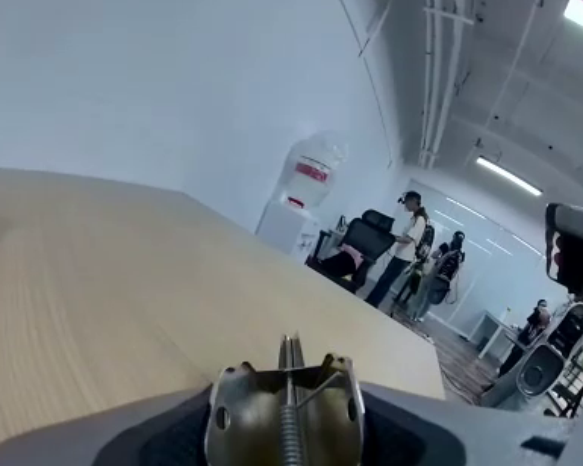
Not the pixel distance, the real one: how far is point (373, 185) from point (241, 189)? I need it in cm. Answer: 267.2 centimetres
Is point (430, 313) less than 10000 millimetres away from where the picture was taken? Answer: yes
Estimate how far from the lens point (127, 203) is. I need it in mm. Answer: 487 millimetres
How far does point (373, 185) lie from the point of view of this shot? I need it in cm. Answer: 337.1 centimetres
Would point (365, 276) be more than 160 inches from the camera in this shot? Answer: no
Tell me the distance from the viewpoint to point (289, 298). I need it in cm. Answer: 37.4 centimetres
